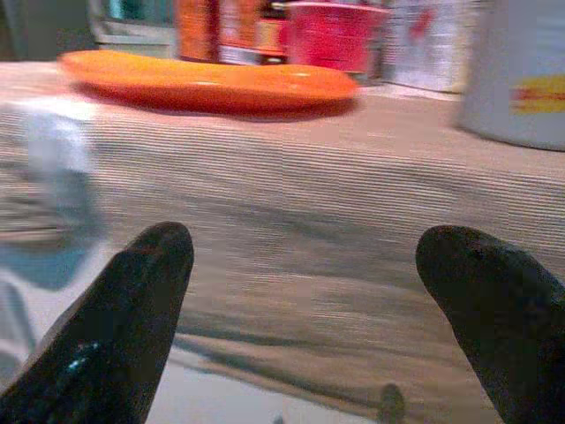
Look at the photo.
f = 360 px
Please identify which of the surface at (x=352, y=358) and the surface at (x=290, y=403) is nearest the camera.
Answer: the surface at (x=352, y=358)
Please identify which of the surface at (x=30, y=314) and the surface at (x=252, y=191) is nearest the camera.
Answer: the surface at (x=252, y=191)
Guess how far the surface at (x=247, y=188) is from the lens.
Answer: 174mm
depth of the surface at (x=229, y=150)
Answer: 172mm
